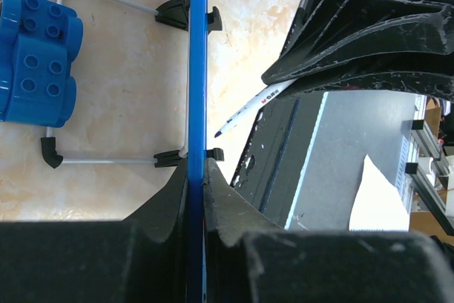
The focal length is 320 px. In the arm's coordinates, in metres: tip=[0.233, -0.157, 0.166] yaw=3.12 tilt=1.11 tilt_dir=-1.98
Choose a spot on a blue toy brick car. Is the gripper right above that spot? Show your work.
Blue toy brick car: at (38, 26)
Spot straight below the gripper: (85, 163)
Error right in the image ~ -0.048 m
Error up in the image ~ 0.097 m
Image right, in the arm's axes = (cos(yaw), sin(yaw)) = (cos(3.12), sin(3.12)) = (-1.000, 0.022)
Image up, in the arm's axes = (-sin(yaw), cos(yaw)) = (-0.022, -1.000)
Move = error right * image right + error up * image up = -0.048 * (-1.000, 0.022) + 0.097 * (-0.022, -1.000) = (0.046, -0.098) m
New position = tip + move = (0.233, -0.157) + (0.046, -0.098) = (0.279, -0.255) m
Length of the move = sqrt(0.046**2 + (-0.098)**2) = 0.108 m
Lined up (within 0.02 m)? 0.108 >= 0.02, so no
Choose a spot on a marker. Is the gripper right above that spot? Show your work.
Marker: at (274, 89)
Spot straight below the gripper: (85, 163)
Error right in the image ~ 0.097 m
Error up in the image ~ 0.055 m
Image right, in the arm's axes = (cos(yaw), sin(yaw)) = (cos(3.12), sin(3.12)) = (-1.000, 0.022)
Image up, in the arm's axes = (-sin(yaw), cos(yaw)) = (-0.022, -1.000)
Move = error right * image right + error up * image up = 0.097 * (-1.000, 0.022) + 0.055 * (-0.022, -1.000) = (-0.098, -0.053) m
New position = tip + move = (0.233, -0.157) + (-0.098, -0.053) = (0.135, -0.210) m
Length of the move = sqrt((-0.098)**2 + (-0.053)**2) = 0.111 m
Lined up (within 0.02 m)? 0.111 >= 0.02, so no
